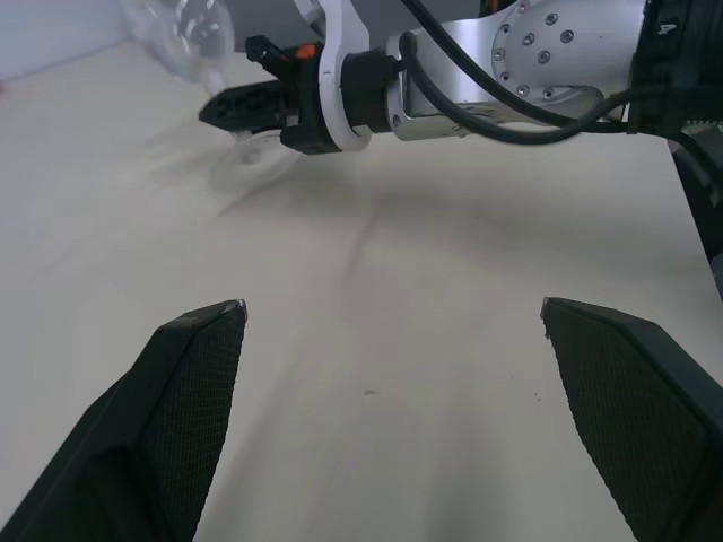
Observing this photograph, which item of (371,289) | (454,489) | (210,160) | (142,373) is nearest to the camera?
(142,373)

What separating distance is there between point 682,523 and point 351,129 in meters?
0.247

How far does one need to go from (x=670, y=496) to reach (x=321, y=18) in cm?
27.4

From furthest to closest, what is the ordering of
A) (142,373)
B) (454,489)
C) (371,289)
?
(371,289) > (454,489) > (142,373)

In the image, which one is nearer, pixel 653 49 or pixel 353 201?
pixel 653 49

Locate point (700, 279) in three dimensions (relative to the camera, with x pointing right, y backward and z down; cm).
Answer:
(20.9, -26.9, 0.3)

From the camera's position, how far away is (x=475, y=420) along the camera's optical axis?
0.658 feet

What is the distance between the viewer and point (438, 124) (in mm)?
247

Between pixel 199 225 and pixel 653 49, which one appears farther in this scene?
pixel 199 225

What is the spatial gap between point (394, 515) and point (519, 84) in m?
0.211

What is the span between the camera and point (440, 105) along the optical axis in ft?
0.734

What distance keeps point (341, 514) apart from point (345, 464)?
0.020 metres

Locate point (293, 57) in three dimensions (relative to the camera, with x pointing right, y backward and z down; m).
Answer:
(-0.040, -0.261, -0.129)

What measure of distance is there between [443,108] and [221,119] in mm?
151

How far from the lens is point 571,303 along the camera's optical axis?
0.313ft

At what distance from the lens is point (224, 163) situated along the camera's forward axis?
1.286 feet

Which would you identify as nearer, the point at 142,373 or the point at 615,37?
the point at 142,373

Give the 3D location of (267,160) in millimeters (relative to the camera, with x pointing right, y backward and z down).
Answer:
(-82, -391, -100)

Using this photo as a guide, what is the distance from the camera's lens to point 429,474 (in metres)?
0.183

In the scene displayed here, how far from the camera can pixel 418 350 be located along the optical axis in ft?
0.767

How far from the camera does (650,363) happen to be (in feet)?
0.219

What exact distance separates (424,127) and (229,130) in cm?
13.3

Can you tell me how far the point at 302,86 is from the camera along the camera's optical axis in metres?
0.261
